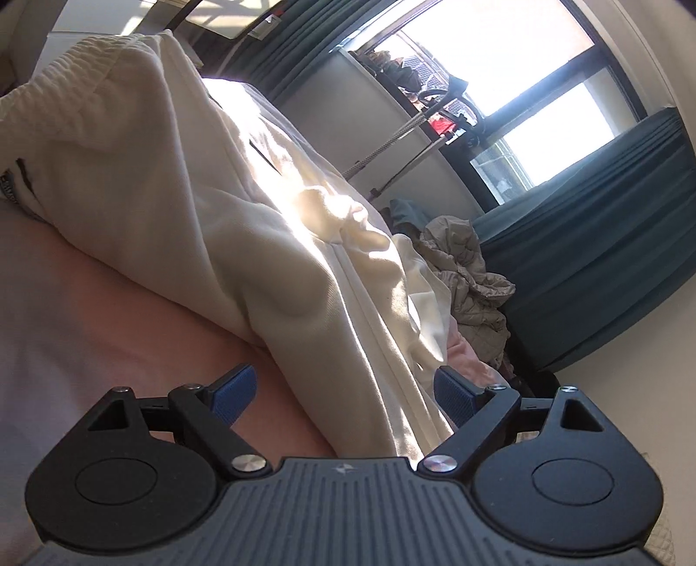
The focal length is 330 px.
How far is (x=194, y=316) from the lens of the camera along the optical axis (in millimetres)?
219

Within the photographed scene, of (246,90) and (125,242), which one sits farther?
(246,90)

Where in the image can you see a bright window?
[500,52]

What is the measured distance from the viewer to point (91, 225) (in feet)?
0.501

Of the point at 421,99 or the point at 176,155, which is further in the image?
the point at 421,99

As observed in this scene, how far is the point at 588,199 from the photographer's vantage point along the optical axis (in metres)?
1.336

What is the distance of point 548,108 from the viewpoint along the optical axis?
4.492ft

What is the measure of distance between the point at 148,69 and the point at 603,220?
2005 millimetres

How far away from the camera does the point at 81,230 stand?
0.499 feet

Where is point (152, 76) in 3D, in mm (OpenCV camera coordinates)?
(-113, -126, 135)

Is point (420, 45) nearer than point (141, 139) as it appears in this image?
No

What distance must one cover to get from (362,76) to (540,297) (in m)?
1.571

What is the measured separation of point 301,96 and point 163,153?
1.655 meters

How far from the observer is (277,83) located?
4.668ft

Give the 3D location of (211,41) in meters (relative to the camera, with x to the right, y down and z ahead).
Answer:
(-0.696, -1.301, 1.225)

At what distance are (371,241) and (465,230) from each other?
46.30 inches

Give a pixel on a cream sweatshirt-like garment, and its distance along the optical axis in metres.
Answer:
(183,183), 0.172 metres

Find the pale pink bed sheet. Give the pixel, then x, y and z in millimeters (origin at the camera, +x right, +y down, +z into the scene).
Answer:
(87, 314), at (-152, 14, 148)

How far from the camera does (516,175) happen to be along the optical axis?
5.278 ft

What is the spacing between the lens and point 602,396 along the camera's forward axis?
1.413m
